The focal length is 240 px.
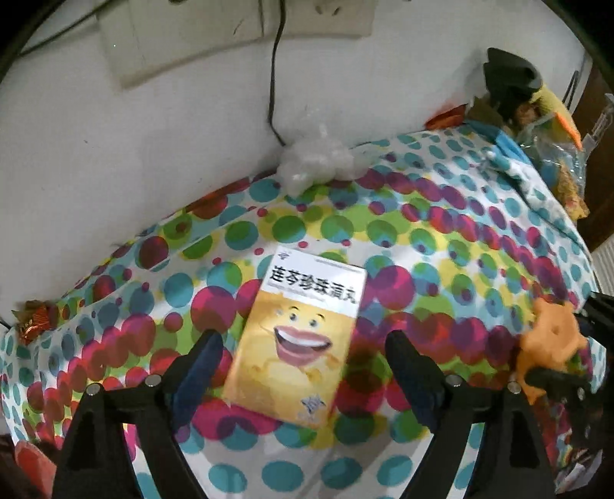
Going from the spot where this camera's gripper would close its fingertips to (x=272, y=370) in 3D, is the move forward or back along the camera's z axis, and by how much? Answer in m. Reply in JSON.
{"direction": "back", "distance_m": 0.032}

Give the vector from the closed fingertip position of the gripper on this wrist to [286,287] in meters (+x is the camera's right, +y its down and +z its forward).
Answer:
(-0.008, -0.024, -0.015)

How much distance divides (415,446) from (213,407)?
0.127 meters

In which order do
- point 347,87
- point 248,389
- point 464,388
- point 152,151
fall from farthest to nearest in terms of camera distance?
point 347,87, point 152,151, point 248,389, point 464,388

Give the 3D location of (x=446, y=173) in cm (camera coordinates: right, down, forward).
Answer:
(15.1, -9.6, 20.0)

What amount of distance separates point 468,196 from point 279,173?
18.6 centimetres

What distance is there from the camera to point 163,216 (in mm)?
166

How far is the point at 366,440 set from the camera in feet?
0.350

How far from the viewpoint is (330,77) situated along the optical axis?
13.5cm

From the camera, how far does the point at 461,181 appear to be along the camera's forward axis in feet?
0.644

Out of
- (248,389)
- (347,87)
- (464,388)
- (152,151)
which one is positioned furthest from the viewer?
(347,87)

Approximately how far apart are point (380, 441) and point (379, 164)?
8.69 inches

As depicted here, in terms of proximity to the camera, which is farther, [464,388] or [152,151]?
[152,151]

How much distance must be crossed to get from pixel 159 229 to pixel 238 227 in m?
0.069

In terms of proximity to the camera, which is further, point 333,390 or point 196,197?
point 196,197

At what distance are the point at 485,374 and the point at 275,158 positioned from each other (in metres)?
0.238

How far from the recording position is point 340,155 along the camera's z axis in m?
0.163

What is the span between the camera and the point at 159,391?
2.49 inches

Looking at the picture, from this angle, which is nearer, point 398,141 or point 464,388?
point 464,388

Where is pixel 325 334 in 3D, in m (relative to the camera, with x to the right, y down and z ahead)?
(0.010, 0.033, 0.107)

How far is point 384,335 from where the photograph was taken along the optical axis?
0.135 m

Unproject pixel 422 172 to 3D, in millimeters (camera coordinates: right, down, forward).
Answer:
(117, -90, 197)

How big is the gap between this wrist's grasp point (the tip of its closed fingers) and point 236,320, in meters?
0.041

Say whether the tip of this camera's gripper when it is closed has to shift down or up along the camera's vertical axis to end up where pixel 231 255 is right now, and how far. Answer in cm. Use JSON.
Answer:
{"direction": "up", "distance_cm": 4.1}

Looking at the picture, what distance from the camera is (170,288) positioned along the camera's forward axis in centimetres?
14.5

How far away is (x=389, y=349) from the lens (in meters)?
0.104

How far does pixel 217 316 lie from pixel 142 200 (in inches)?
4.10
